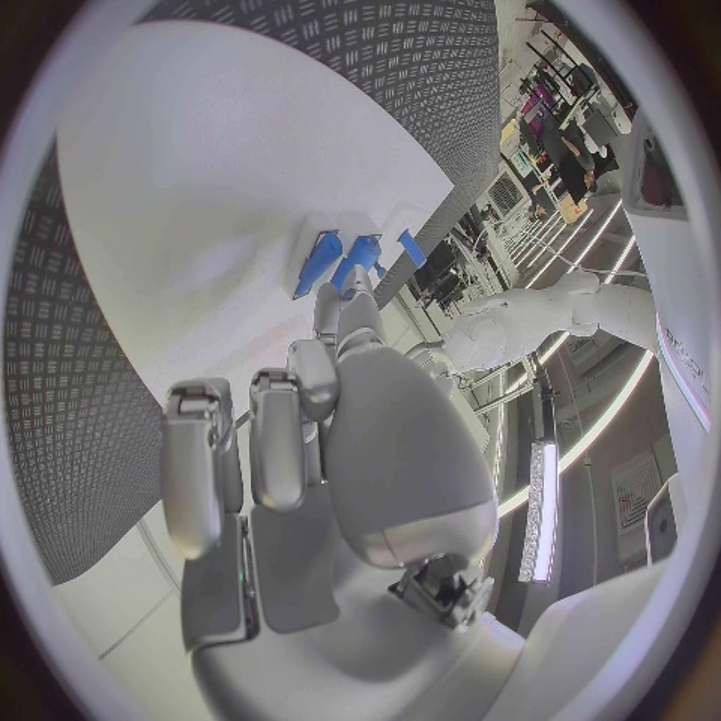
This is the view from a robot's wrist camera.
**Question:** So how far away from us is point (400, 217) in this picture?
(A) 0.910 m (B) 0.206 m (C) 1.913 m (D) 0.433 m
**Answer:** (B) 0.206 m

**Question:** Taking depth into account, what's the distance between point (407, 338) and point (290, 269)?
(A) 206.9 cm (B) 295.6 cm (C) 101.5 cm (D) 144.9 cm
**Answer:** (D) 144.9 cm

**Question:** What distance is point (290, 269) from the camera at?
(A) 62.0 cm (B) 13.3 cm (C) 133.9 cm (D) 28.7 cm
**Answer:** (B) 13.3 cm

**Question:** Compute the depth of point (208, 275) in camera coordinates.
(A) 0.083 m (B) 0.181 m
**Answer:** (A) 0.083 m

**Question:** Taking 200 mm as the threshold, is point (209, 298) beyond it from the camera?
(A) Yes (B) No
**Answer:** (B) No

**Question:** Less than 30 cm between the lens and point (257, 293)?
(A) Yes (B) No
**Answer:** (A) Yes

